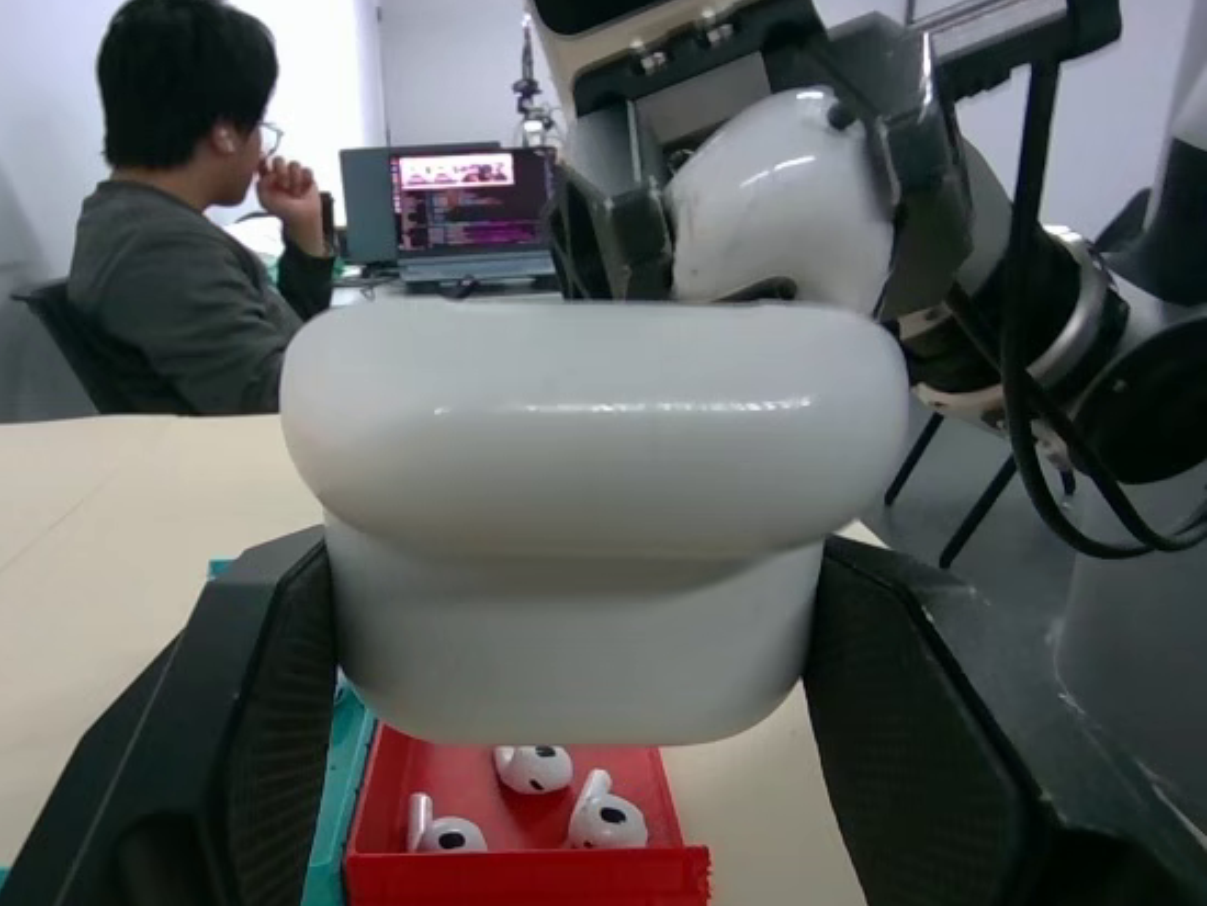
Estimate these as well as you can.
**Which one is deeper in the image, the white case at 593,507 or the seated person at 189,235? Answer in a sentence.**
Between the seated person at 189,235 and the white case at 593,507, the one lying at greater depth is the seated person.

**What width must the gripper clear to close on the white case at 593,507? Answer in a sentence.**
Side to side, the width of the white case at 593,507 is about 0.050 meters.

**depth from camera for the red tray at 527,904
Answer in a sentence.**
The range from the camera to the red tray at 527,904 is 0.179 meters.

